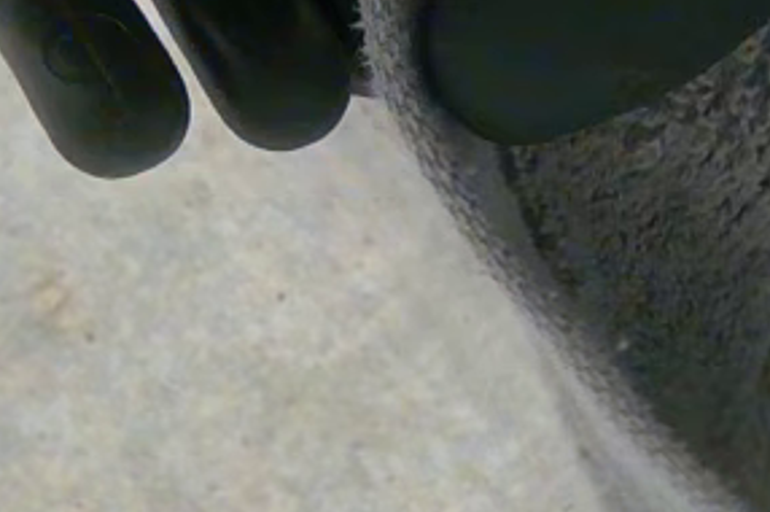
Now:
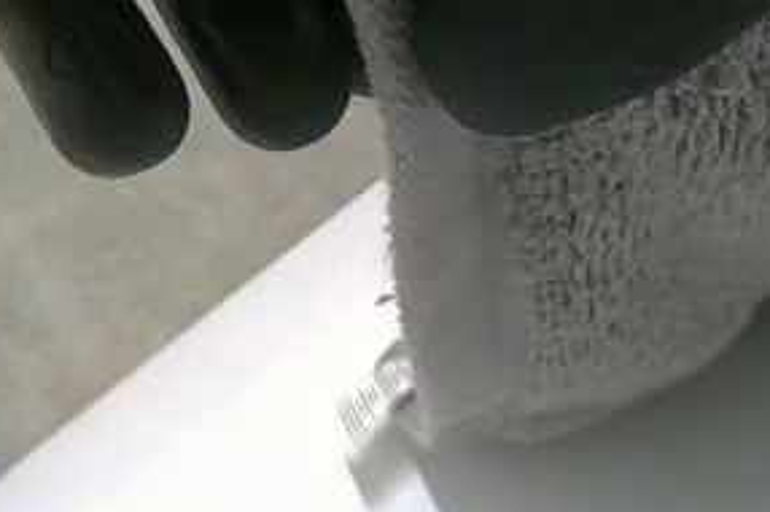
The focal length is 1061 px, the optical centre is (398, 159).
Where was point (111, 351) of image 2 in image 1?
out of view
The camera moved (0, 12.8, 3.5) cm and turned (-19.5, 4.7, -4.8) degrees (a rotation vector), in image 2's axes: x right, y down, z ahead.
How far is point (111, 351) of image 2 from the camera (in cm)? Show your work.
Match in image 1: out of view, so can't triangulate
Depth by eye ≈ 68.9 cm
